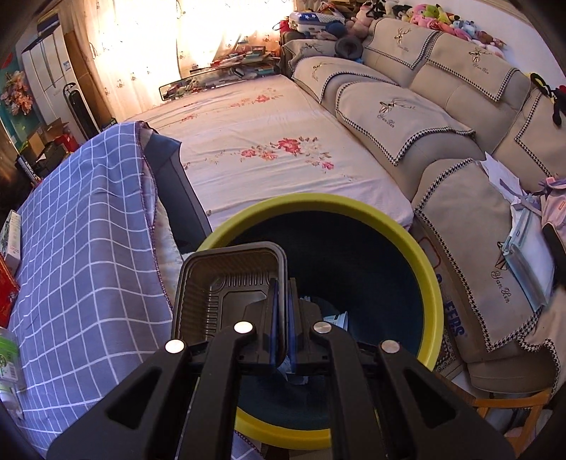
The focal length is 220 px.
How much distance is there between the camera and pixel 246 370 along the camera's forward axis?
2.55 inches

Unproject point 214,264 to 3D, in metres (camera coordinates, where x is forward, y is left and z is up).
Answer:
(0.137, 0.043, -0.022)

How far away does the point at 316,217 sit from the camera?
0.755 ft

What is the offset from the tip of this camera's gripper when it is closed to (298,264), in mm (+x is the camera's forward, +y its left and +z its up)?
(146, -21, -5)

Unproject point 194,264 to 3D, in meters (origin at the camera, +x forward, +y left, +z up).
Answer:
(0.133, 0.056, -0.021)

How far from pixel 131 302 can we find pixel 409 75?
1.755m

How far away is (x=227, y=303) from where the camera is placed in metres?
0.133

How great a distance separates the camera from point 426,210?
656mm

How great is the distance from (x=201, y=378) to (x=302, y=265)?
233 millimetres

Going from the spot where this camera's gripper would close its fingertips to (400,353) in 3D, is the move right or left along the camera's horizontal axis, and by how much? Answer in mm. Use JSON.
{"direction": "right", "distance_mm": 41}

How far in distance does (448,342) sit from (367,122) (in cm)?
105.9

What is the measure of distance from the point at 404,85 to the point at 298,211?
1579mm

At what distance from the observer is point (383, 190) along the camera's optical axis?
0.861 meters

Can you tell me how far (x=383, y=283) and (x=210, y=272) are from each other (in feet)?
0.621

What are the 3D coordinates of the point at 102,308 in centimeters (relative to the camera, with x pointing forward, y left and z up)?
(11.8, 13.8, -5.9)

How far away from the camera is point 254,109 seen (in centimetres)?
136.1

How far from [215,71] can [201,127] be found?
1.077 m

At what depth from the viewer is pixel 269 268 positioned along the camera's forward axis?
132mm

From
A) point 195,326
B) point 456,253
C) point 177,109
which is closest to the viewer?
point 195,326

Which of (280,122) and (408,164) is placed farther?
(280,122)

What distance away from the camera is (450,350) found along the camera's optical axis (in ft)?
1.971

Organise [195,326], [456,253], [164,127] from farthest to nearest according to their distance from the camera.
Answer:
[164,127]
[456,253]
[195,326]

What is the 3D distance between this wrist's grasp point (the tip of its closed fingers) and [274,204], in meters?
0.110

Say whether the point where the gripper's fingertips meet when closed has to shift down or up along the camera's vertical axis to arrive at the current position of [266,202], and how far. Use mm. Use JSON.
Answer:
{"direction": "up", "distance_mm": 66}

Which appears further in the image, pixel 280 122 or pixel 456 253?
pixel 280 122

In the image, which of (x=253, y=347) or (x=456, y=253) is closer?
(x=253, y=347)

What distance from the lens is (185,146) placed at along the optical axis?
1.148 metres
